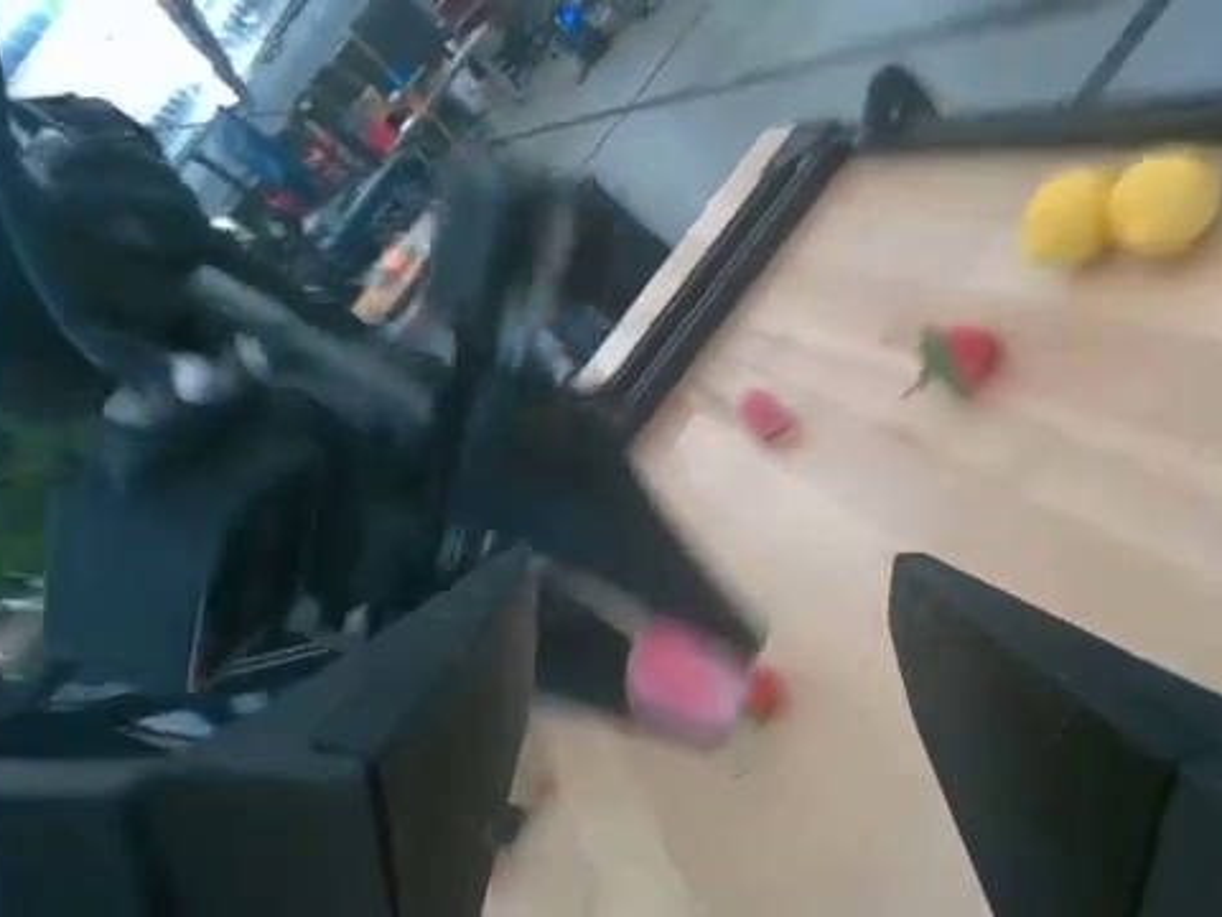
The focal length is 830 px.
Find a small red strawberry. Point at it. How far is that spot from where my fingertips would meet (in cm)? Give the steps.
Where the fingertips would meet: at (735, 600), depth ≈ 10.9 cm
Small red strawberry: at (963, 347), depth ≈ 41.8 cm
Forward = object depth - fingertip depth = 41.8 - 10.9 = 30.9 cm
Right of the fingertips ≈ 14.6 cm
Down from the fingertips ≈ -7.5 cm
Total distance = √(forward² + right² + down²) = √(30.9² + 14.6² + (-7.5)²) = 35.0 cm
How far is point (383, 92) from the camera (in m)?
4.349
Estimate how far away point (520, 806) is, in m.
0.524
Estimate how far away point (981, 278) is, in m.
0.466
